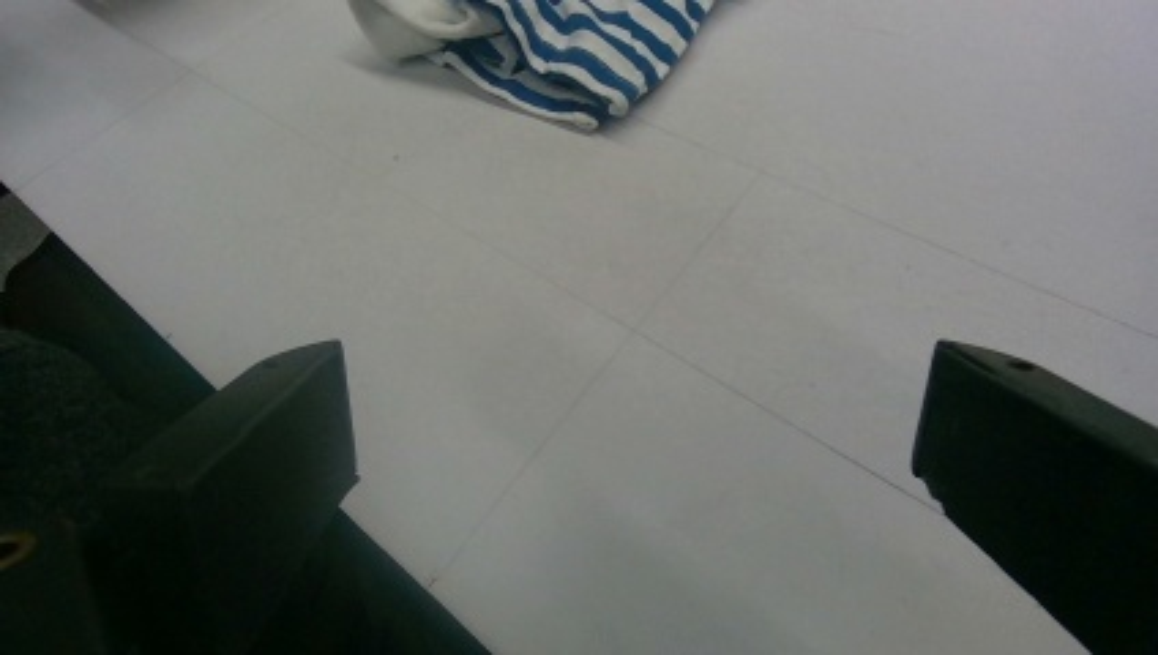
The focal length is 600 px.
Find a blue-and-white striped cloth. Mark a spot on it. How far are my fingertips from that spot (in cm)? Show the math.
Where the fingertips would meet: at (625, 361), depth ≈ 11.2 cm
Blue-and-white striped cloth: at (585, 53), depth ≈ 26.1 cm
Ahead = object depth - fingertip depth = 26.1 - 11.2 = 14.9 cm
Right of the fingertips ≈ -0.5 cm
Down from the fingertips ≈ -12.7 cm
Straight-line distance = √(ahead² + right² + down²) = √(14.9² + (-0.5)² + (-12.7)²) = 19.6 cm
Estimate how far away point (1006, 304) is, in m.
0.204
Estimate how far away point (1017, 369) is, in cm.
8.0
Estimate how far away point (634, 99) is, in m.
0.266
